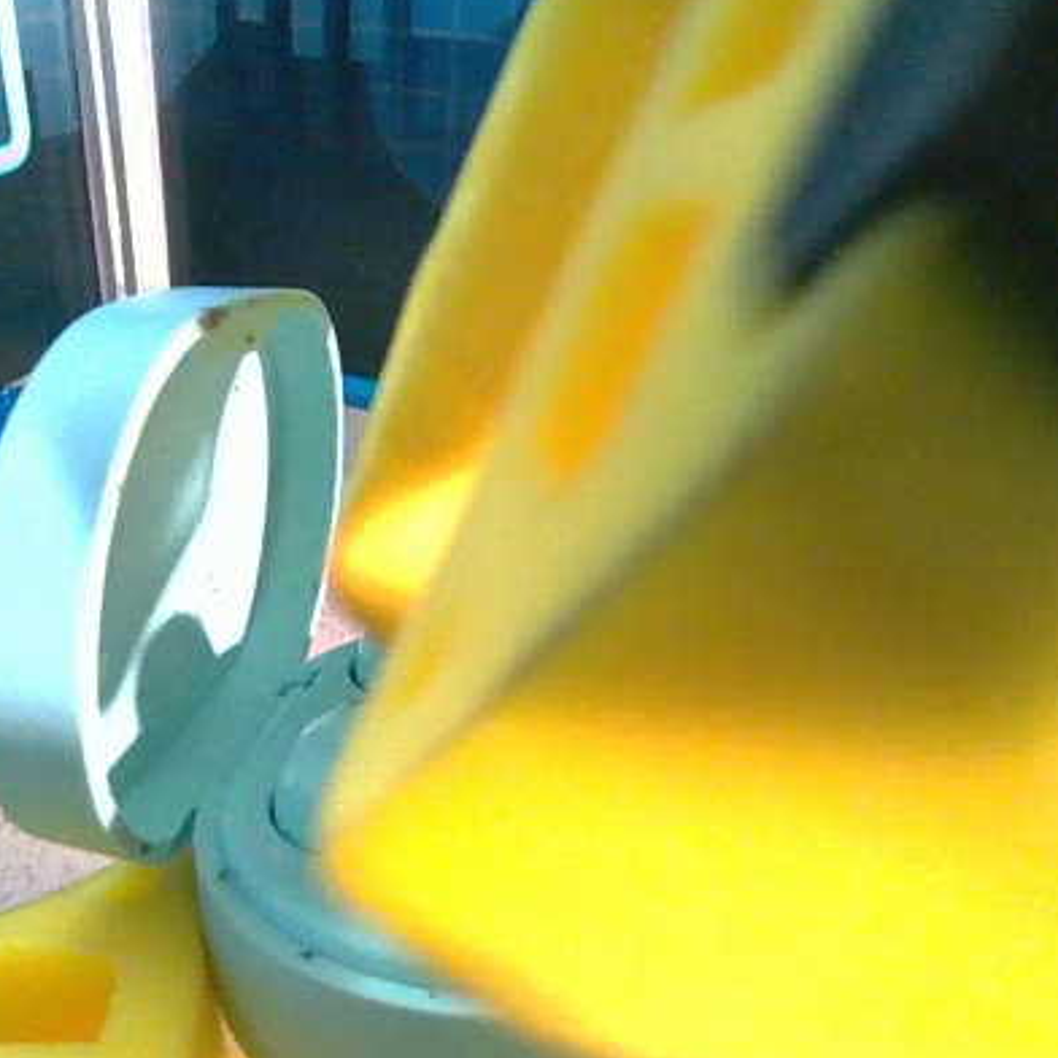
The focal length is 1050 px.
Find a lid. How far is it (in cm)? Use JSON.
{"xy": [160, 495], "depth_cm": 8.4}
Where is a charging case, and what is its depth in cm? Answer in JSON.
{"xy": [155, 711], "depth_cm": 8.4}
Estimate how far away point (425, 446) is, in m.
0.08
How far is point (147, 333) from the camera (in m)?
0.07
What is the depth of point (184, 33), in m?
0.72
